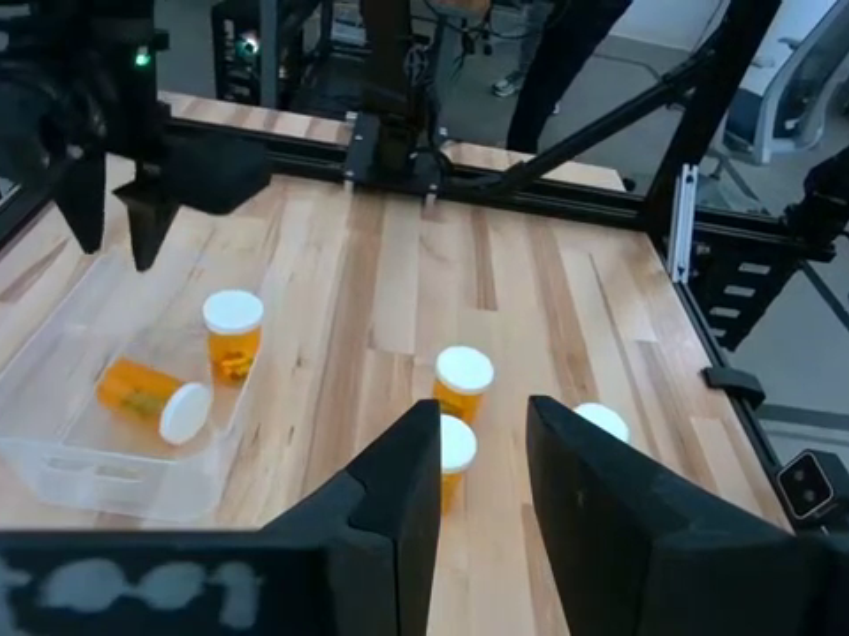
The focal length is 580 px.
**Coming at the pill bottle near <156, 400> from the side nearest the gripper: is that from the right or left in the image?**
Right

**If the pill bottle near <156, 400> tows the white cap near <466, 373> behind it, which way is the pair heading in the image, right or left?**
Left

